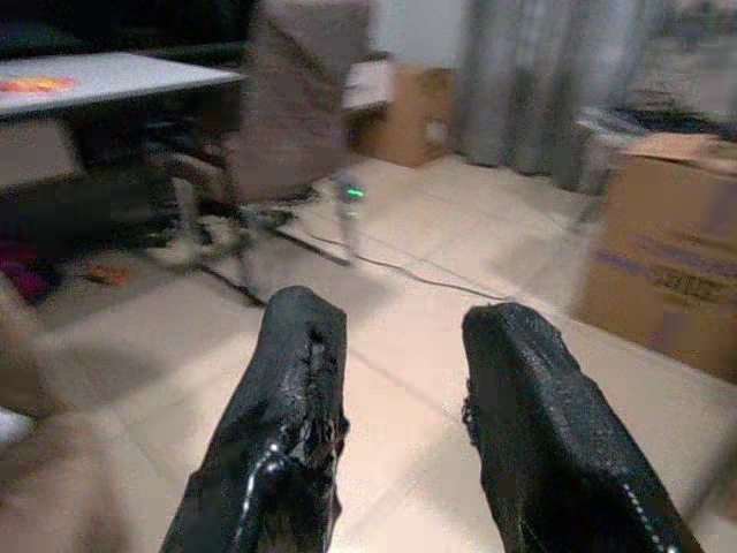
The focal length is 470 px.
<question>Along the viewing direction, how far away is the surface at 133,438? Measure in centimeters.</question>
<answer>99.0 centimeters</answer>
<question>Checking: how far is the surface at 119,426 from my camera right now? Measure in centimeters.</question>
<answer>101.1 centimeters</answer>
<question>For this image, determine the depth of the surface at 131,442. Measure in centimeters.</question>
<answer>98.0 centimeters</answer>
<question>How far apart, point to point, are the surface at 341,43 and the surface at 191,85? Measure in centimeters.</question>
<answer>34.5 centimeters</answer>
